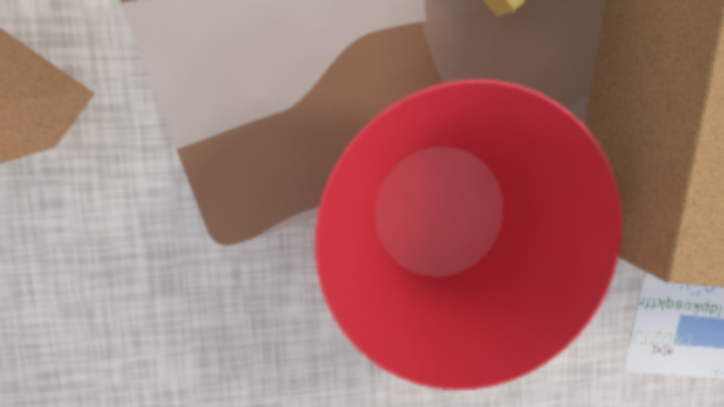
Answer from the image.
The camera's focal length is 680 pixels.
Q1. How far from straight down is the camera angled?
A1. 12°

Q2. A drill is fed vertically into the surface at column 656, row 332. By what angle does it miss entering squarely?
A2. 0°

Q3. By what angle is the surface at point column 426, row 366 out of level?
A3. 65°

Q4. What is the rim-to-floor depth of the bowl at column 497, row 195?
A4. 6 centimetres

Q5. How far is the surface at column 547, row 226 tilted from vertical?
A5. 26°

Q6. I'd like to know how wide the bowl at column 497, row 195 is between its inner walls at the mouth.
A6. 12 centimetres

